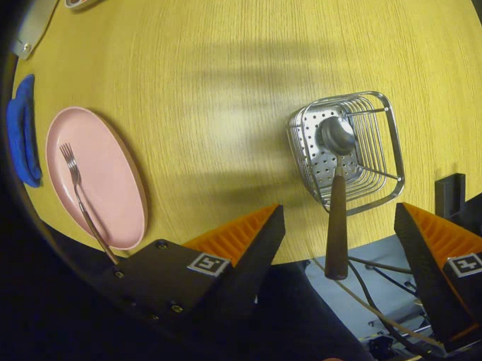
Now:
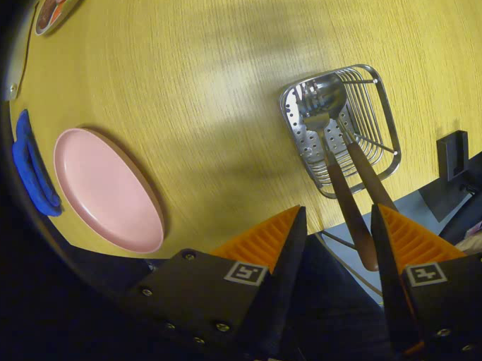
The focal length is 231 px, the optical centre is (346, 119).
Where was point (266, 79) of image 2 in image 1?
[280, 100]
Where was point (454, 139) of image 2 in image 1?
[452, 181]
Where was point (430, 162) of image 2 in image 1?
[428, 201]
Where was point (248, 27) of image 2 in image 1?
[271, 50]
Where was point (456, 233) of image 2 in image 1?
hidden
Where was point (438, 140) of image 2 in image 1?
[436, 181]
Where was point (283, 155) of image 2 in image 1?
[285, 173]
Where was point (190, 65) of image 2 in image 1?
[210, 75]
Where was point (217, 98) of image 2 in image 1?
[230, 111]
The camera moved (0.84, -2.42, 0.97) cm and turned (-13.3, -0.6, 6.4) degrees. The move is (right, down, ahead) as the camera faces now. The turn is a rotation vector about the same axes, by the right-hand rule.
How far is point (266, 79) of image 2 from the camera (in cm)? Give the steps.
Same point in image 1: (280, 100)
Lens distortion: too large to triangulate
Estimated depth ≈ 24.4 cm
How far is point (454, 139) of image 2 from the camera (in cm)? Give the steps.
Same point in image 1: (452, 181)
Lens distortion: too large to triangulate
Estimated depth ≈ 35.0 cm
